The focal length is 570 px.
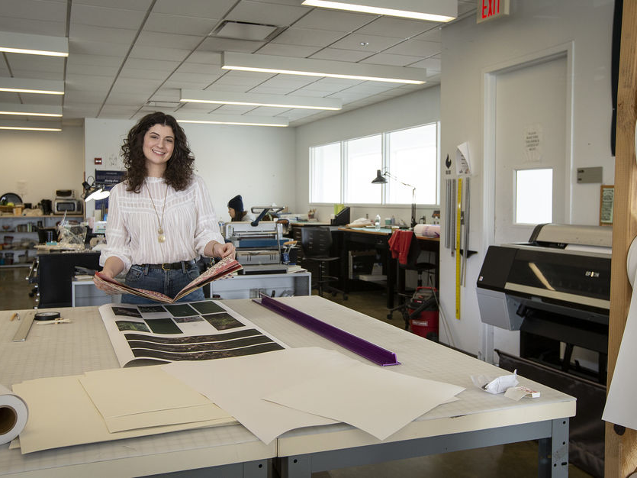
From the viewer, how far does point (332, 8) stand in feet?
13.5

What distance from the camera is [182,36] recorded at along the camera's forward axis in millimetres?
5309

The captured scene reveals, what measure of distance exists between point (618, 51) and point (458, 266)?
81.7 inches

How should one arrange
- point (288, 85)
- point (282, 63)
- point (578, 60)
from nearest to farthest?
point (578, 60)
point (282, 63)
point (288, 85)

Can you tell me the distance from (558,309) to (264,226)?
2279mm

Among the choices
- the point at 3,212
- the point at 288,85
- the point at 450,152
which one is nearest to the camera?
the point at 450,152

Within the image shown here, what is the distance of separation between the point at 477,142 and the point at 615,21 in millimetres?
1378

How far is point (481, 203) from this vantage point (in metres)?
4.47

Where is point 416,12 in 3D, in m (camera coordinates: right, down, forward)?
(0.72, -1.65, 4.18)

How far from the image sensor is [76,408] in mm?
1009

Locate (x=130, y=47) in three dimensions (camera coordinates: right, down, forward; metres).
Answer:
(-1.89, -1.92, 5.68)

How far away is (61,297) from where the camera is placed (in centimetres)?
515

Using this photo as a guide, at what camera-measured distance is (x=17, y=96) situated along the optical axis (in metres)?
8.09

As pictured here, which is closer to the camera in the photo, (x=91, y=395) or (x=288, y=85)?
(x=91, y=395)

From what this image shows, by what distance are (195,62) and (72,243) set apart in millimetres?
2372

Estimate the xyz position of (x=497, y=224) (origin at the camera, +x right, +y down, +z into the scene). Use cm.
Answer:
(137, -11, 442)

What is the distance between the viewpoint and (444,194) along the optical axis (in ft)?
16.2

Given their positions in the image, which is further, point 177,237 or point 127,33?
point 127,33

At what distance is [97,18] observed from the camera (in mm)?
4796

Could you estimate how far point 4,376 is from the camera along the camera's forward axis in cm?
122

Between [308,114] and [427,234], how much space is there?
4562 millimetres

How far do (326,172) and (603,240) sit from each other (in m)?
8.23
